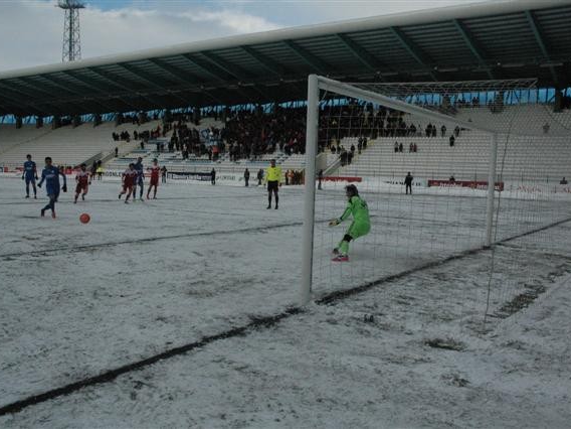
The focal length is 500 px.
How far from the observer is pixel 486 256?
7.91m

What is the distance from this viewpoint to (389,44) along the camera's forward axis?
33084 mm

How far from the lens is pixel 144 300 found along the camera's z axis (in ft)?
15.1

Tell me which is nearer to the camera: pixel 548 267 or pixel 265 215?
pixel 548 267

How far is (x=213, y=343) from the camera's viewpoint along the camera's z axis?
3.53 metres

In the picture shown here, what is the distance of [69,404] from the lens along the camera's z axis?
2.61m

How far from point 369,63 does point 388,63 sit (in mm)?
1458

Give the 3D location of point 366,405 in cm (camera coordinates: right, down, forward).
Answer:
(44, 104, 273)

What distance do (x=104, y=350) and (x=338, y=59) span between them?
118 ft

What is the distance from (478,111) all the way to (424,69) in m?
29.4

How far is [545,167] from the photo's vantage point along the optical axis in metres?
23.6

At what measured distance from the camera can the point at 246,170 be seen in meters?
33.2

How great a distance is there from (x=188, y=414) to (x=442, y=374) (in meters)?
1.64

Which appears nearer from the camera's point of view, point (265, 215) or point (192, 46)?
point (265, 215)

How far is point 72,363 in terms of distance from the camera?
10.3 ft

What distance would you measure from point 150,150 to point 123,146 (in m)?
4.54

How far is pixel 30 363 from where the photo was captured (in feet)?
10.2

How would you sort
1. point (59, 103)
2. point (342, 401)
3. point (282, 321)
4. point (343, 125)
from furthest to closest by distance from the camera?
1. point (59, 103)
2. point (343, 125)
3. point (282, 321)
4. point (342, 401)

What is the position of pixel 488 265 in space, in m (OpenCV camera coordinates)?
(2.86, 0.72, 7.11)

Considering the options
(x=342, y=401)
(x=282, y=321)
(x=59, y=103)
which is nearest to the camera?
(x=342, y=401)

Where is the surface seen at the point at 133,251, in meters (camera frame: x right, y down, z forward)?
(-2.18, 0.53, 7.11)

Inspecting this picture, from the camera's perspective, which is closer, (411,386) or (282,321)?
(411,386)

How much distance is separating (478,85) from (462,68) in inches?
1214
